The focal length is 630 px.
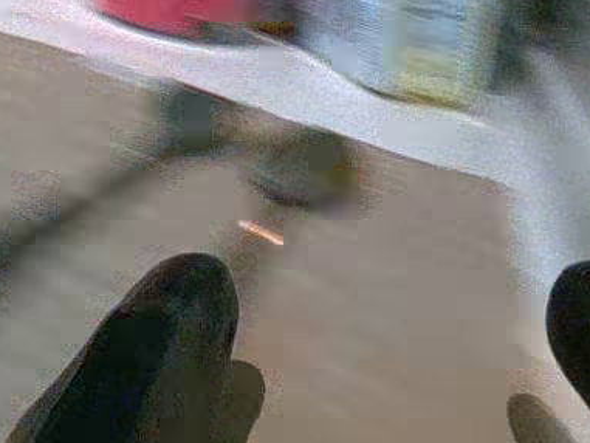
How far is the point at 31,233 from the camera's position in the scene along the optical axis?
154 millimetres

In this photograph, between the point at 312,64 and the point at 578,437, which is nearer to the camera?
the point at 578,437

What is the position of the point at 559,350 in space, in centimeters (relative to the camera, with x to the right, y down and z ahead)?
(4.6, 2.3, 10.4)

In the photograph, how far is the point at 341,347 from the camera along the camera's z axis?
0.440 ft

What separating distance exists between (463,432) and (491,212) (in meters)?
0.122

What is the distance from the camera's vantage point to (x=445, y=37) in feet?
1.238

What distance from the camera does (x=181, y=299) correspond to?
84mm

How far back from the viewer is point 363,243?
18.2 centimetres

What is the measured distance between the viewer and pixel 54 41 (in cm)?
32.1

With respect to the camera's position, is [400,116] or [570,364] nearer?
[570,364]

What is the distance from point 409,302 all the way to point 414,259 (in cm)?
2.5

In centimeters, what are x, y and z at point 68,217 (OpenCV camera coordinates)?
(-5.7, -0.1, 16.5)

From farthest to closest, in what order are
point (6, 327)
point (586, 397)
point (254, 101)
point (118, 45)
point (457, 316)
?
1. point (118, 45)
2. point (254, 101)
3. point (457, 316)
4. point (6, 327)
5. point (586, 397)

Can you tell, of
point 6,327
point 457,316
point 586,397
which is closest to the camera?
point 586,397

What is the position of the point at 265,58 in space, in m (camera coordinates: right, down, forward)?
(-0.018, -0.101, 0.396)

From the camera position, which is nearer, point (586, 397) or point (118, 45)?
point (586, 397)

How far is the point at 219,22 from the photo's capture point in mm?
399

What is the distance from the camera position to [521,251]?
0.195m

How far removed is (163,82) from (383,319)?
7.26 inches

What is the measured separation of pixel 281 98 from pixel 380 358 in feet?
0.681

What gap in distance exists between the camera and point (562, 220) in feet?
0.708

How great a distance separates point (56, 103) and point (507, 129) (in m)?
0.233

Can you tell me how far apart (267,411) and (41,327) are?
0.155 ft
